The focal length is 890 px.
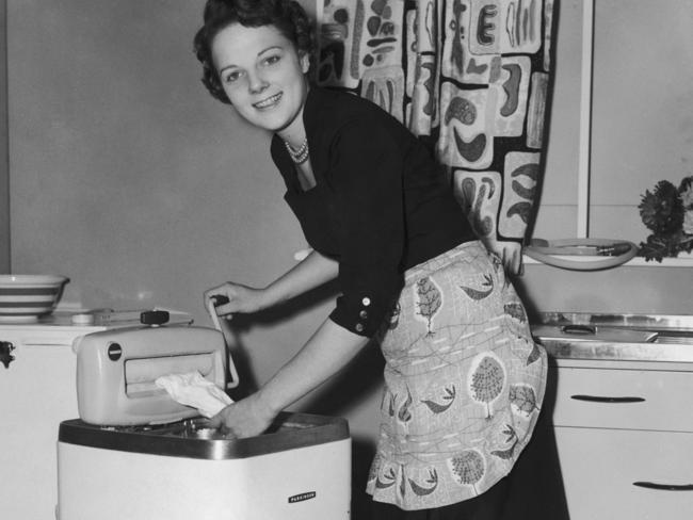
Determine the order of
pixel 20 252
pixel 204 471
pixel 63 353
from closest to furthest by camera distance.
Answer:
pixel 204 471, pixel 63 353, pixel 20 252

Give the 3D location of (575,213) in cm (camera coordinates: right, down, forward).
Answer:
(65, -13, 252)

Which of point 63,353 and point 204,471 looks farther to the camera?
point 63,353

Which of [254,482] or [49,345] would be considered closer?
[254,482]

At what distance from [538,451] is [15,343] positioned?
4.27 ft

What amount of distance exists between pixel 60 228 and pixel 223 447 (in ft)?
5.46

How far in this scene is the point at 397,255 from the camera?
50.9 inches

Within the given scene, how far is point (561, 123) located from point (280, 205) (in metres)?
0.84

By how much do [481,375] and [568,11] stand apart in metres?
1.45

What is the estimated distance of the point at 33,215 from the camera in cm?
275

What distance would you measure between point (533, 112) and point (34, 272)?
61.9 inches

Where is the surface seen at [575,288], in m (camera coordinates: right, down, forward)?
(0.65, 0.08, 2.51)

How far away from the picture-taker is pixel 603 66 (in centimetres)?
249

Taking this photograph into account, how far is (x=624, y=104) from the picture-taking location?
249 centimetres

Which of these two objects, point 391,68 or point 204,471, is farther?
point 391,68

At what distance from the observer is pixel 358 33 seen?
244 cm

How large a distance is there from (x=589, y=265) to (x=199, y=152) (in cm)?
117

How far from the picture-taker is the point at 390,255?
129 centimetres

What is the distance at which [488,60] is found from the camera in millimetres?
2324

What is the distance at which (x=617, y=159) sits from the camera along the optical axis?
2498 mm

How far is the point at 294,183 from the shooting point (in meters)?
1.63

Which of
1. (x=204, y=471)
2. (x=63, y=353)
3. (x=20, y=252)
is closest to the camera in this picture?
(x=204, y=471)

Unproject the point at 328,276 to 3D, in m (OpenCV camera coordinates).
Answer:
(-0.04, 0.03, 1.80)
